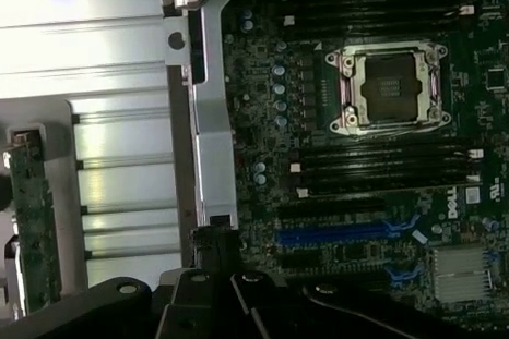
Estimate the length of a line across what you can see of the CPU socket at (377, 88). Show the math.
True size ~ 8.4 cm
Opposite edges: (338, 91), (440, 85)
Apparent size = sqrt((440 - 338)**2 + (91 - 85)**2) = 102 px
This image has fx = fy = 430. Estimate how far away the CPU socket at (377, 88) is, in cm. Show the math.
Depth = focal length * true size / apparent size = 430 * 8.4 / 102 = 35.4 cm
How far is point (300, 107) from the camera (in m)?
0.352
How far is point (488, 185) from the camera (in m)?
0.358
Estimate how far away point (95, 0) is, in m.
0.365
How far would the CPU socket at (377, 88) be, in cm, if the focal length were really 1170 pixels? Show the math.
Depth = focal length * true size / apparent size = 1170 * 8.4 / 102 = 96.4 cm
